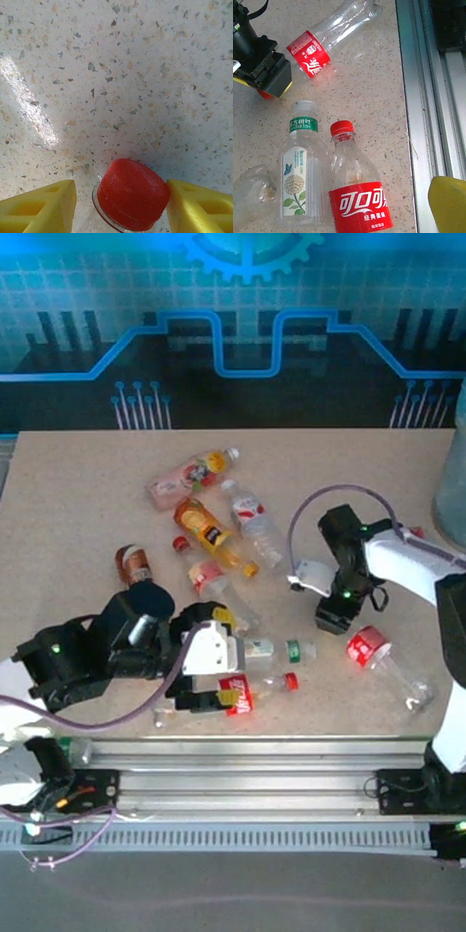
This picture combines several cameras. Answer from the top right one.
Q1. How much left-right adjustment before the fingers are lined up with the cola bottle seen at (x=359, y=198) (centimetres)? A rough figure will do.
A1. right: 3

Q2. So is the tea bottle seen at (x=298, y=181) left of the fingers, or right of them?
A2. left

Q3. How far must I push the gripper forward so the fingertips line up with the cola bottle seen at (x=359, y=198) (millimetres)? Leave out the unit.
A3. 89

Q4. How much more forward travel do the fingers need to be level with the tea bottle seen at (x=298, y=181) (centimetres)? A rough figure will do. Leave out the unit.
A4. 11

